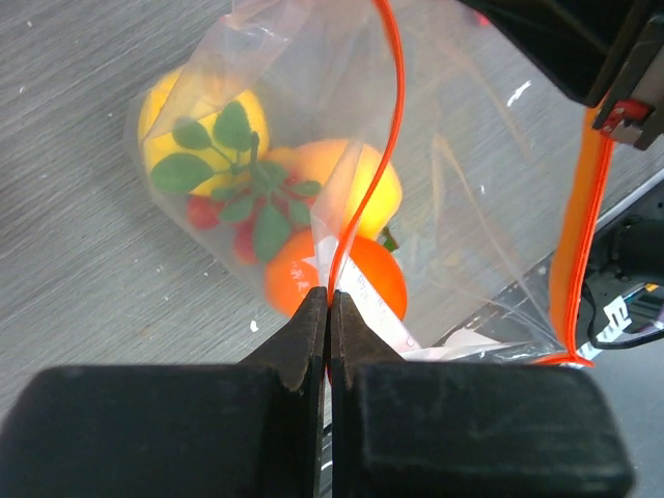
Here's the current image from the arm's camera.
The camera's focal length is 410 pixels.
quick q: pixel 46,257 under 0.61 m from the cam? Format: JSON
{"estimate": true}
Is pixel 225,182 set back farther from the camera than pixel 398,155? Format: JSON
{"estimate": false}
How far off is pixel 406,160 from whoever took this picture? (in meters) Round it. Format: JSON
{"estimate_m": 0.34}
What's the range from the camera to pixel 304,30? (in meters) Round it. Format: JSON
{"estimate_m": 0.31}
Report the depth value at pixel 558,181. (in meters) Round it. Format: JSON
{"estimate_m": 0.39}
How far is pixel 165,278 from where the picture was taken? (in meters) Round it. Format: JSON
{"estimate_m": 0.31}
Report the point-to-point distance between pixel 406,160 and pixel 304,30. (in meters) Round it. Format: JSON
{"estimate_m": 0.13}
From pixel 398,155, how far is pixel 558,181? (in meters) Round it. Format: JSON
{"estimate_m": 0.17}
